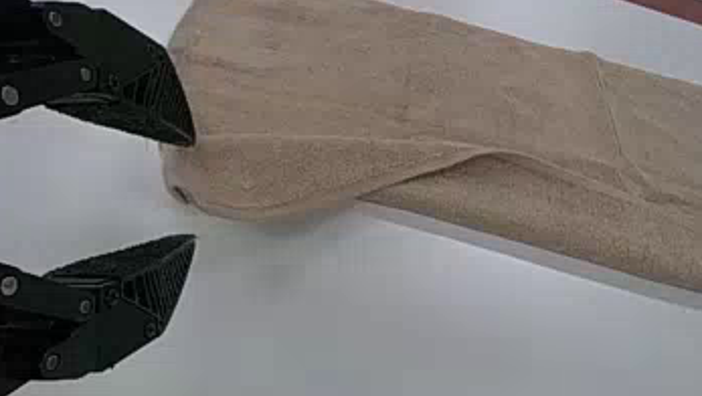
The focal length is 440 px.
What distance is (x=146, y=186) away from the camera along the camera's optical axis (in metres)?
0.27

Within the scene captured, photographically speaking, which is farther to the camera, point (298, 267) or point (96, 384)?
point (298, 267)

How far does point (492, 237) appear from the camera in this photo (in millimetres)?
308

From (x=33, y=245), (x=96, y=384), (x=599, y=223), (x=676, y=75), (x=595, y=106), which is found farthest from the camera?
(x=676, y=75)

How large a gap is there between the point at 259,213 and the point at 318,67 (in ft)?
0.50

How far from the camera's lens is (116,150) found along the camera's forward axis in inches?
11.16

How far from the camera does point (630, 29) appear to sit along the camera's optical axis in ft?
1.71

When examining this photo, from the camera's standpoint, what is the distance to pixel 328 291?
26.0cm

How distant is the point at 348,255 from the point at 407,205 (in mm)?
58

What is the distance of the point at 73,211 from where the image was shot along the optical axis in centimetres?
25.5

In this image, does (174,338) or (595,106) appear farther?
(595,106)

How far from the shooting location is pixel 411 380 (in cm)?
24.2

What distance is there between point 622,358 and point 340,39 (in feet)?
1.06

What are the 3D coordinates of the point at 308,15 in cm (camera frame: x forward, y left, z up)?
(40.1, 3.9, 16.9)

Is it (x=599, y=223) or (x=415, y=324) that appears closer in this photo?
(x=415, y=324)

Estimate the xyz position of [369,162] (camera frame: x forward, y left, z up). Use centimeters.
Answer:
(30.2, -1.2, 2.4)

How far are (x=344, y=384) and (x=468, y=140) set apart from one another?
0.21 m

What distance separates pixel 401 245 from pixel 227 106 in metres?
0.16

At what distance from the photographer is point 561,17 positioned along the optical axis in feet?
1.66

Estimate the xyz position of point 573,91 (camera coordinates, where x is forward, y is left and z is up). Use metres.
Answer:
(0.418, -0.213, 0.102)

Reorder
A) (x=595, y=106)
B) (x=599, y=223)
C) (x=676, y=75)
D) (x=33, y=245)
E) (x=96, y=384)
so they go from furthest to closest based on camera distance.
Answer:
1. (x=676, y=75)
2. (x=595, y=106)
3. (x=599, y=223)
4. (x=33, y=245)
5. (x=96, y=384)

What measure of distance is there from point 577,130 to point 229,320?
0.33m

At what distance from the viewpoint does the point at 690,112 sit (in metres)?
0.44
